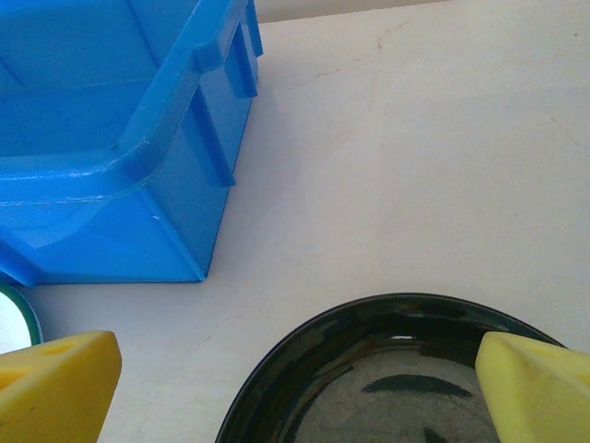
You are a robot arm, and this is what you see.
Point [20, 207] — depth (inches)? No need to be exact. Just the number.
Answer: 6
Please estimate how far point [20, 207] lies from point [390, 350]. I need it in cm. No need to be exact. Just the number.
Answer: 16
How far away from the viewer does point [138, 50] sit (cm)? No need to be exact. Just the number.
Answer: 32
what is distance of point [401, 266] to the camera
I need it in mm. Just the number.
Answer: 184
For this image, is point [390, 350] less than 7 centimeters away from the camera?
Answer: no
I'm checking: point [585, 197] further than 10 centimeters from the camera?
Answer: yes
